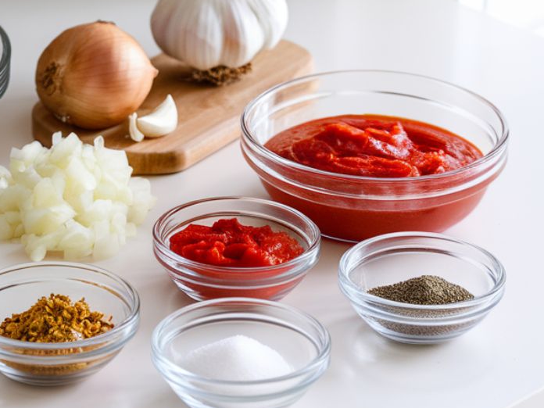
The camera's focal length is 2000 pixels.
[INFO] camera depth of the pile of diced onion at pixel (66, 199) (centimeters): 115.0
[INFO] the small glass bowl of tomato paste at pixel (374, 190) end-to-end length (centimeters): 15.3
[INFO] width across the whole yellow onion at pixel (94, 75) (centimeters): 7.4
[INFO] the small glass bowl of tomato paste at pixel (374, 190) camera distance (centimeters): 112.1
